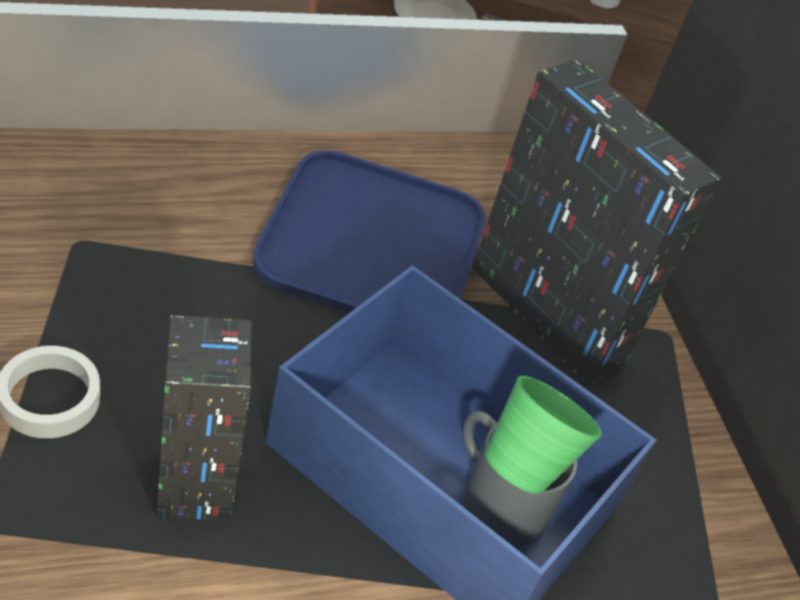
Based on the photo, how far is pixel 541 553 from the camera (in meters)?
1.101

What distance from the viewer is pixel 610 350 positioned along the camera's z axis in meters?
1.226

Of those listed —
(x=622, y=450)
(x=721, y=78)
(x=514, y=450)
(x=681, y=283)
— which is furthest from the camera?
(x=681, y=283)

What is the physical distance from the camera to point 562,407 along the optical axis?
105.9cm

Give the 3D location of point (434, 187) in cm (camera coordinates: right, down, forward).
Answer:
(4.3, -14.1, 142.9)

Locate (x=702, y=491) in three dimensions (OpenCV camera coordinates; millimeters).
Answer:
(318, 201, 1194)

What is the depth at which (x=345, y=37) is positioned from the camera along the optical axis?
4.521ft

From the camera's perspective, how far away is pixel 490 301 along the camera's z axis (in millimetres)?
1326

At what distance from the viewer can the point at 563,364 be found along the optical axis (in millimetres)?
1279

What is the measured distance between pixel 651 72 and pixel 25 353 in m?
1.632

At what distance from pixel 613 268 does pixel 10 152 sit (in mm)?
715

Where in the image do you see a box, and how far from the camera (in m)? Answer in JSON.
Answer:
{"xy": [590, 218], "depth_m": 1.166}

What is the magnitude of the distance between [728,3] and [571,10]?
2.675ft

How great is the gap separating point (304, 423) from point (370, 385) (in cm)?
15.0

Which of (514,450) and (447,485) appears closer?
(514,450)

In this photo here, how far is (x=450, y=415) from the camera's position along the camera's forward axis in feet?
3.921

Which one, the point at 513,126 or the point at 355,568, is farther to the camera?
the point at 513,126

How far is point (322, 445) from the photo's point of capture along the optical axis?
1.066 m
